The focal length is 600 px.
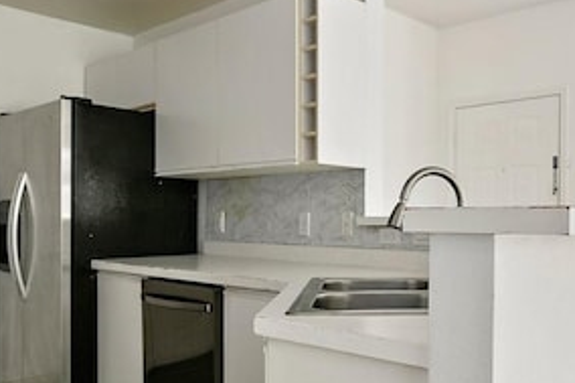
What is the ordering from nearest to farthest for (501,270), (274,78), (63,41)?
(501,270), (274,78), (63,41)

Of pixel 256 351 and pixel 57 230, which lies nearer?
pixel 256 351

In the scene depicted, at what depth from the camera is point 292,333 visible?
3.89 feet

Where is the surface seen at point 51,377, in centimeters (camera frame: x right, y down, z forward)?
(-120, 99, 346)

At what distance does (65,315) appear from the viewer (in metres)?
3.38

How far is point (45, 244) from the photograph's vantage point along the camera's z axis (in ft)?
11.5

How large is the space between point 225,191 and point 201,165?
54 cm

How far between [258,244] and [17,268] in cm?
131

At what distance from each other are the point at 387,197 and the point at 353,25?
5.48ft

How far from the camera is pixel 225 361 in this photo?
2.50 metres

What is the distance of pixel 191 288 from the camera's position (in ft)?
8.80

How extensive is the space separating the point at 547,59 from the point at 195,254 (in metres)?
2.73

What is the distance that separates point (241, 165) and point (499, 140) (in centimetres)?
211

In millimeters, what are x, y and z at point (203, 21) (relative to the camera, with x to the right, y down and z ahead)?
(-497, -1092, 4145)

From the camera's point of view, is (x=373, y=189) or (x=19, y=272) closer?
(x=373, y=189)

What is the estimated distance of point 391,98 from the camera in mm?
4406

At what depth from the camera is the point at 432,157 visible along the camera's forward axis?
4698 mm

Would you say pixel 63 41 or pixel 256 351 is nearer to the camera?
pixel 256 351

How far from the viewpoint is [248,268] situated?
2824mm

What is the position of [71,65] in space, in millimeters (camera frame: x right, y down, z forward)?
(-1373, -825, 4466)

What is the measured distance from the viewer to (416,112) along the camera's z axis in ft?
15.0

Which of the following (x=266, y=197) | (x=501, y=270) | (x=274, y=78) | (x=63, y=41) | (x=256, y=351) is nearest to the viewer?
(x=501, y=270)

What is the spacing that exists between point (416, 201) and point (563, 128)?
1.21 metres
